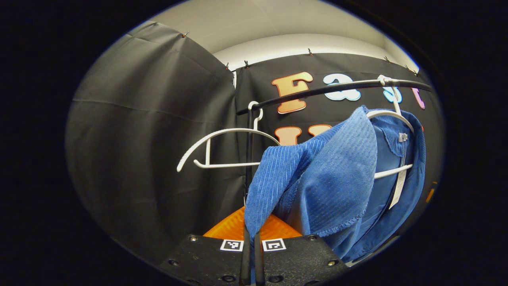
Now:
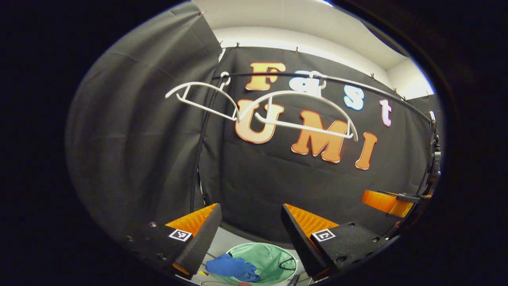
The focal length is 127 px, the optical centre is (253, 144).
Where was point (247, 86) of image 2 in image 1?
[280, 110]
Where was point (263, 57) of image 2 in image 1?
[281, 70]
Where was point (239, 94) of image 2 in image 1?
[273, 122]
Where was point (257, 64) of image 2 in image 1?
[279, 80]
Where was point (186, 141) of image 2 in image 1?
[228, 187]
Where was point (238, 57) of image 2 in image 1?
[254, 77]
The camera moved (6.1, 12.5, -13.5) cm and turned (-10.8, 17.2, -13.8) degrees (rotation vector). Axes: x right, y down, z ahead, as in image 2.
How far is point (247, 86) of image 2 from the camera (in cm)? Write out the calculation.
Same point in image 1: (280, 110)
Lens distortion: too large to triangulate
Depth by eye ~ 84.1 cm
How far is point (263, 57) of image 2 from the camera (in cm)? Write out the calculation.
Same point in image 1: (281, 70)
Lens distortion: too large to triangulate
Depth by eye ~ 82.0 cm
